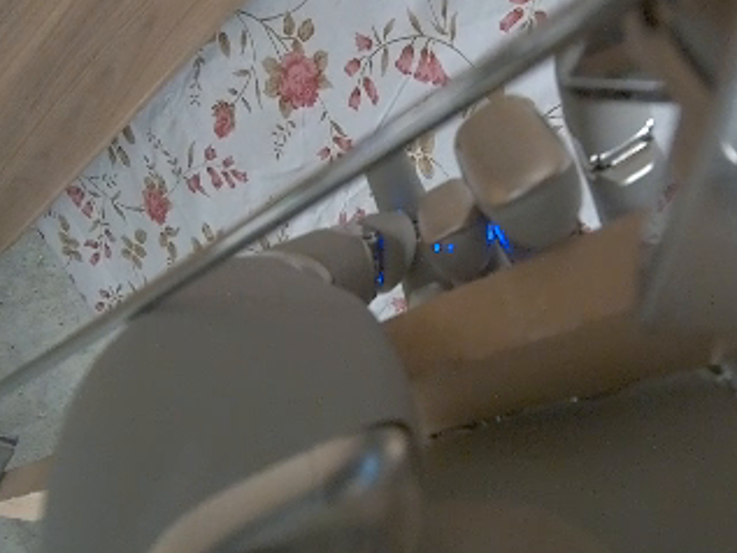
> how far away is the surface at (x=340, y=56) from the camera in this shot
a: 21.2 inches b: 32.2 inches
a: 21.2 inches
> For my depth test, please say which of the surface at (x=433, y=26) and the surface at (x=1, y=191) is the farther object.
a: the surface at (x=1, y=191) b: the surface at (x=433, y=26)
a: the surface at (x=1, y=191)
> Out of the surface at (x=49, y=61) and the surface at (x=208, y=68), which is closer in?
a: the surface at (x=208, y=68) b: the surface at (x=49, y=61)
b: the surface at (x=49, y=61)
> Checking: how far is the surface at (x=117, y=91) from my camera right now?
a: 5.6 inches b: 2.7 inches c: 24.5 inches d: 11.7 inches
c: 24.5 inches
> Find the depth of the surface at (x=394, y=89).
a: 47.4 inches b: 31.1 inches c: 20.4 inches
c: 20.4 inches
